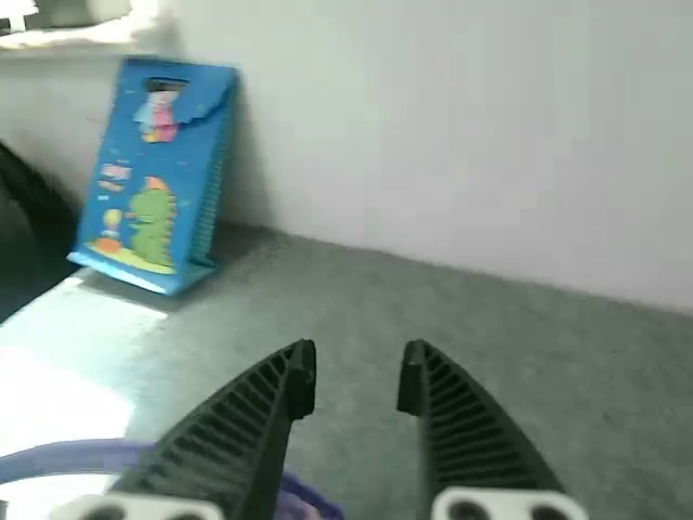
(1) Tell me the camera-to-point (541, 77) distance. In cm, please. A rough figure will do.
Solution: 40 cm.
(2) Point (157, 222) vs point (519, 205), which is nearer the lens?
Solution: Point (519, 205).
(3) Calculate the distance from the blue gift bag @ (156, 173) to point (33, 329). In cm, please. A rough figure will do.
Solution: 22 cm.
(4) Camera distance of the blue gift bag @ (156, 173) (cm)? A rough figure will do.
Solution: 59 cm.
